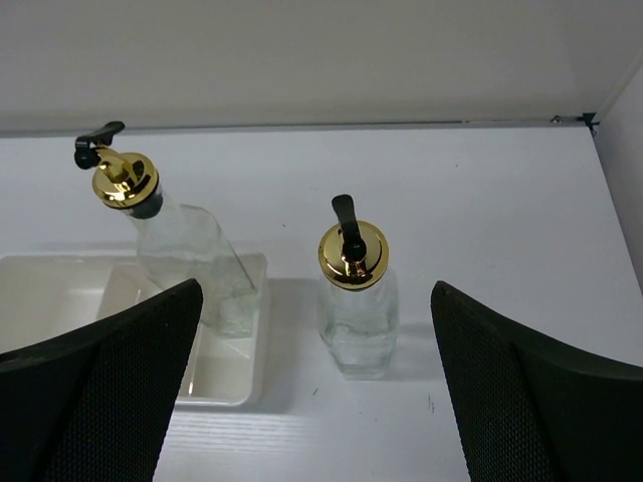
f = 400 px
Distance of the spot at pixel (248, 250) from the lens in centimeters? 49.3 cm
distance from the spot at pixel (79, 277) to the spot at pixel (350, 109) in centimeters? 41.2 cm
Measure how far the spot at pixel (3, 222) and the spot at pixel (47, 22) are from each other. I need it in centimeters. 27.7 cm
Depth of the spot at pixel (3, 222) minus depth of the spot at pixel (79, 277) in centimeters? 9.4 cm
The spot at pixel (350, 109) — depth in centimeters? 57.2 cm
